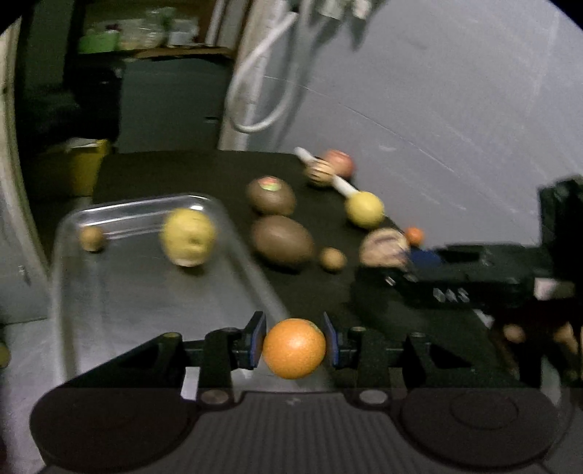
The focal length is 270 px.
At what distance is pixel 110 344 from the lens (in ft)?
0.58

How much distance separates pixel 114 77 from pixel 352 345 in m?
1.72

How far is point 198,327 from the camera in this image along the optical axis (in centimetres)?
22.0

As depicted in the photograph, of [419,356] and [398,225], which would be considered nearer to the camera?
[419,356]

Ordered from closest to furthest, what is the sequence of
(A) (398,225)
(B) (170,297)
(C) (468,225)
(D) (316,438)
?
(D) (316,438)
(B) (170,297)
(C) (468,225)
(A) (398,225)

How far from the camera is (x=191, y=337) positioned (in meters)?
0.21

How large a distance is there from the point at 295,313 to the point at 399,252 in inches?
4.59

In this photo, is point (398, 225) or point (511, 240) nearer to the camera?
point (511, 240)

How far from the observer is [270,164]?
0.51m

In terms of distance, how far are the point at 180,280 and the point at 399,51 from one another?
1.742ft

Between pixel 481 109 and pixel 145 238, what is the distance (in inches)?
19.52

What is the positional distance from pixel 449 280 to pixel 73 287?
31.3cm

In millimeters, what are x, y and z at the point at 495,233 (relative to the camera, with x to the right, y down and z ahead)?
(295, -26, 320)

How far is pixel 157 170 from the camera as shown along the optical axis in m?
0.39

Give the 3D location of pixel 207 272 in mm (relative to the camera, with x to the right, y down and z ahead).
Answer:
(-91, 22, 268)

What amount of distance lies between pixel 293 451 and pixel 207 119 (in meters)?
1.21

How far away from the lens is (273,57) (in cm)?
61.4

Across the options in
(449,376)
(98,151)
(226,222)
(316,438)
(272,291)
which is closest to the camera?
(316,438)

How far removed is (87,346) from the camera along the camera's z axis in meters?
0.17

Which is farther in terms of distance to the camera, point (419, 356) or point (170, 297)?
point (170, 297)

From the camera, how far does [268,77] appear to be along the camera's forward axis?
0.66m

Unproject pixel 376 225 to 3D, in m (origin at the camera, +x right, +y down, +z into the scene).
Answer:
(0.127, -0.041, 0.407)

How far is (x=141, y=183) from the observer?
34.8 centimetres
